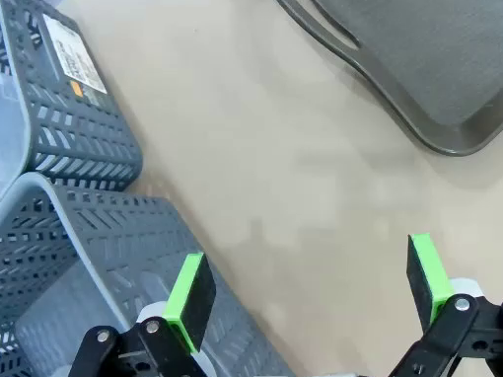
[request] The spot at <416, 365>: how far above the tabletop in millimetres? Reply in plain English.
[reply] Its height is 170 mm.
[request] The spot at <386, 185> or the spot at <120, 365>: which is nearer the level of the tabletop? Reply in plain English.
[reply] The spot at <386, 185> is lower.
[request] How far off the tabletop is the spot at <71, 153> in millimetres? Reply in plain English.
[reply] Its height is 92 mm.
